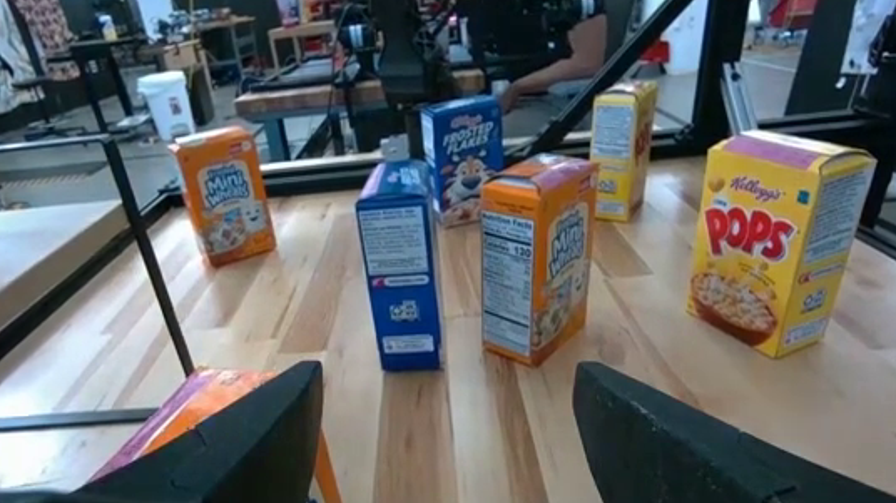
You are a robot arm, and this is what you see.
Which direction, right or left, gets the yellow cereal box near (788, 182) over to the blue cereal box near (463, 121)?
A: right
B: left
Answer:
B
The blue cereal box near (463, 121): which way does the orange box near (214, 154) have to move to get there, right or left?
A: left
B: right
Answer:
B
Taking the blue cereal box near (463, 121) as the reference, is the yellow cereal box near (788, 182) closer or farther from the camera's point of view?
A: farther
B: closer
Answer:
B
which direction in depth does the yellow cereal box near (788, 182) travel to get to the orange box near (214, 154): farther from the camera or closer to it?
A: farther
B: closer
Answer:
A
Would you say the orange box near (214, 154) is wider than 170 millimeters?
A: No
B: Yes
Answer:
A
